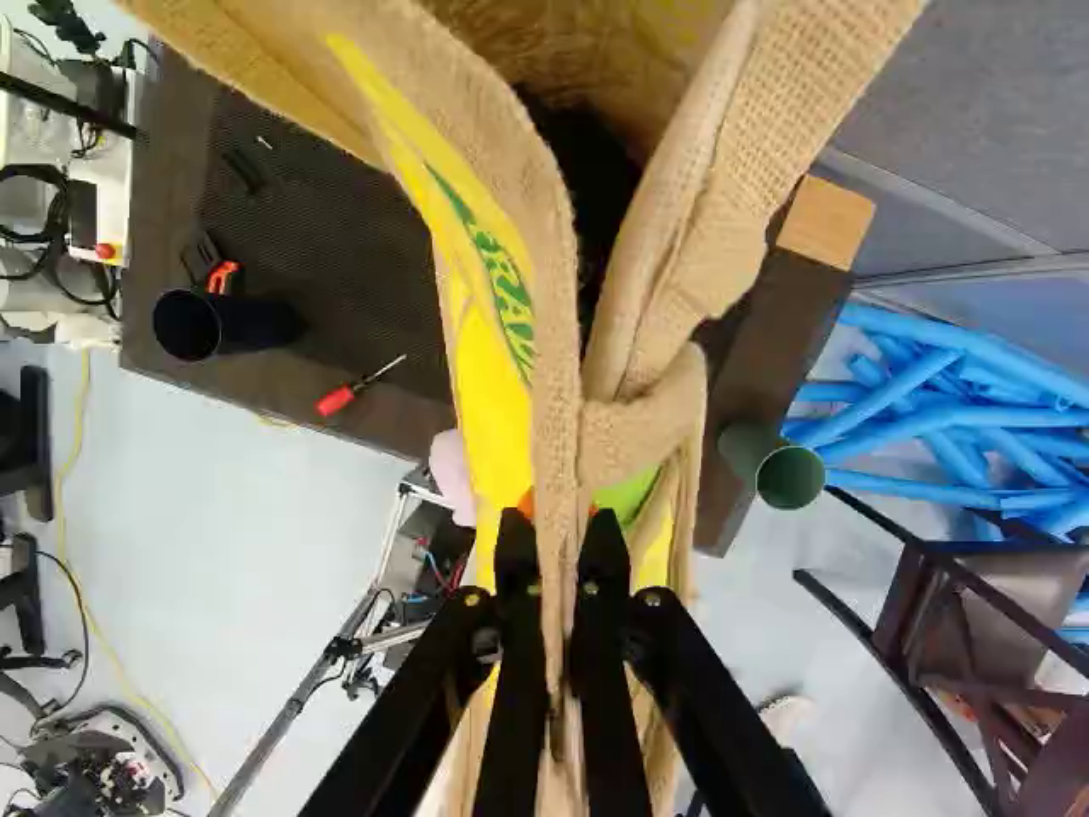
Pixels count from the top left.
<question>If the camera were pointing due north, would the green cup at x=785, y=472 be west or east of the black cup at x=198, y=324?</question>
<answer>east</answer>
<question>Setting something down next to the black cup at x=198, y=324 but not between the green cup at x=785, y=472 and the black cup at x=198, y=324, which side of the black cup at x=198, y=324 should it go, right or left?</question>
<answer>left</answer>
